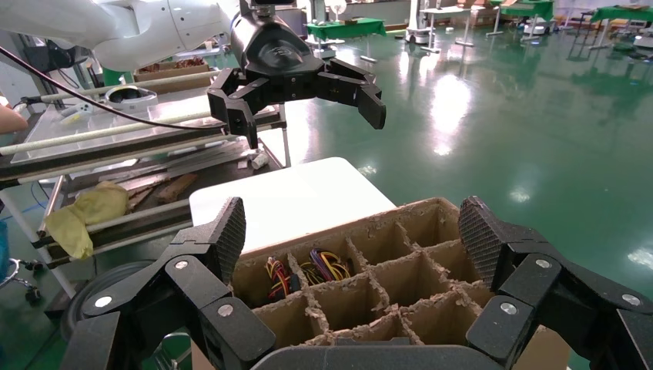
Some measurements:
The camera is separated from the carton at (370, 284) by 0.49m.
In this image, the depth of the spot at pixel (31, 179) is roughly 1.20m.
The z-distance from the camera to the spot at pixel (334, 301) is 0.47m.
Out of the white tabletop at (284, 197) and the spot at pixel (82, 40), closest to the camera is the spot at pixel (82, 40).
distance from the white tabletop at (284, 197) to the carton at (370, 284) is roughly 0.69m
The spot at pixel (85, 179) is at a depth of 1.86m.
